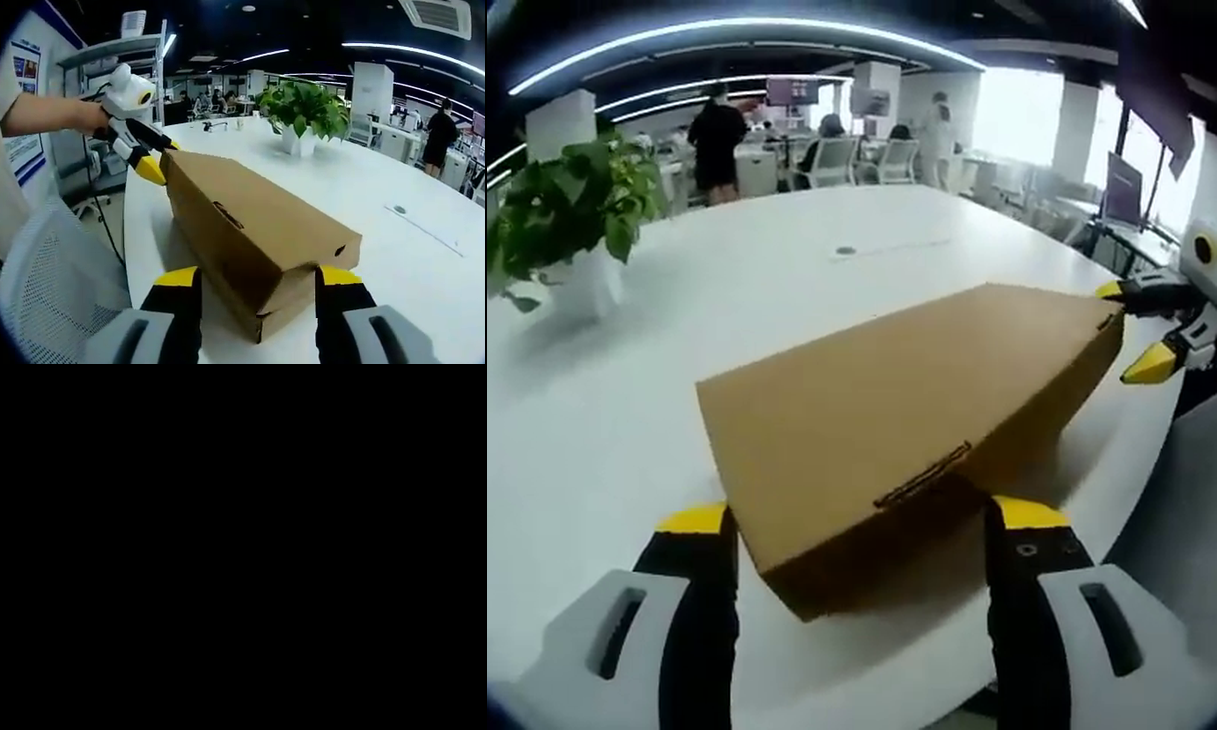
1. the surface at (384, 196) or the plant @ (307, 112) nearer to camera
The surface at (384, 196)
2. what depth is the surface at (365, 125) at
Approximately 2.60 m
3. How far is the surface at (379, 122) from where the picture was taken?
Approximately 3.91 m
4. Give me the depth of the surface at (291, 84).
Approximately 0.58 m
